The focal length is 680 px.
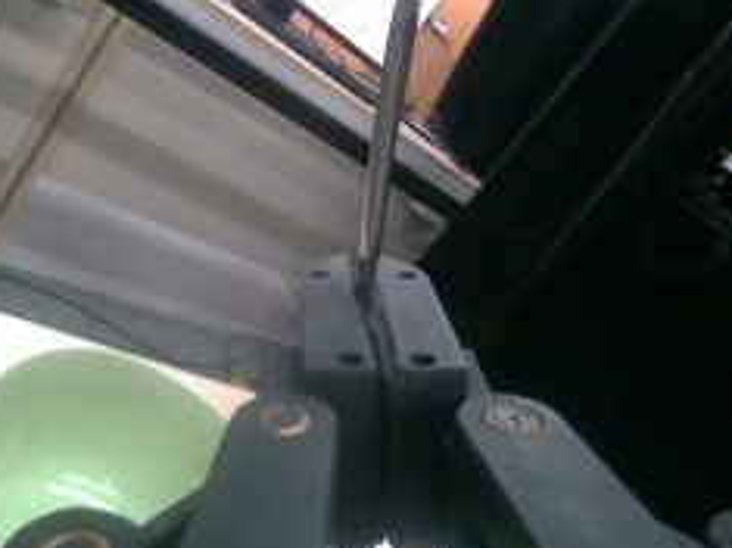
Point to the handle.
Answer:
[387,132]

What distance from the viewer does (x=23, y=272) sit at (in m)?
1.492

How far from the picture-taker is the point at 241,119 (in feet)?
4.837

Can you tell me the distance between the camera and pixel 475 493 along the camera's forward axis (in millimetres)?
68

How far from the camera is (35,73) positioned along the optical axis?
1188 millimetres

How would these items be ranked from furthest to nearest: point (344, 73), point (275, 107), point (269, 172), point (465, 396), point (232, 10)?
point (344, 73) → point (269, 172) → point (232, 10) → point (275, 107) → point (465, 396)

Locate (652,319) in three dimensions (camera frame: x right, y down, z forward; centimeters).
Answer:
(57.6, 9.2, 144.0)

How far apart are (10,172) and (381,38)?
105.6cm

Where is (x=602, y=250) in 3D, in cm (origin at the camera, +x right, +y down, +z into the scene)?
(49.9, -5.0, 150.3)

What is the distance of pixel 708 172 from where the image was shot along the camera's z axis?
136.4 centimetres

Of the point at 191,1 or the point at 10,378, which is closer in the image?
the point at 10,378

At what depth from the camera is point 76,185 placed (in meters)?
1.398

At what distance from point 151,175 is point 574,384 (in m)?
1.027

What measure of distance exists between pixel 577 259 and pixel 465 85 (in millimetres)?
893

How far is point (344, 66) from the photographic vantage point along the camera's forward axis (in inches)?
72.13

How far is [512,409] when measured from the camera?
0.075 metres

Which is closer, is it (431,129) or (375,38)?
(375,38)

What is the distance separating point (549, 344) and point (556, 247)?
23.5 cm
